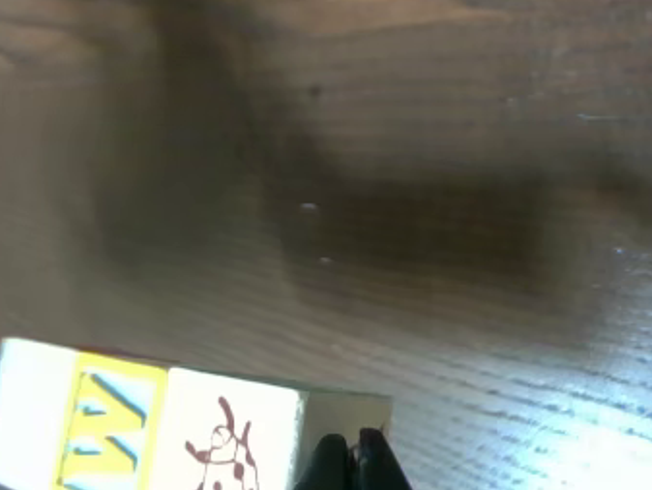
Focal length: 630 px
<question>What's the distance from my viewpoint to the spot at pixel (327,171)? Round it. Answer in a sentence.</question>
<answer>The spot at pixel (327,171) sits 19 centimetres from the camera.</answer>
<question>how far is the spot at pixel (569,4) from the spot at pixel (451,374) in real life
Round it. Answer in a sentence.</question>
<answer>The vector from the spot at pixel (451,374) to the spot at pixel (569,4) has a length of 9 centimetres.</answer>
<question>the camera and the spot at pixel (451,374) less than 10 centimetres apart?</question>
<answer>Nope</answer>
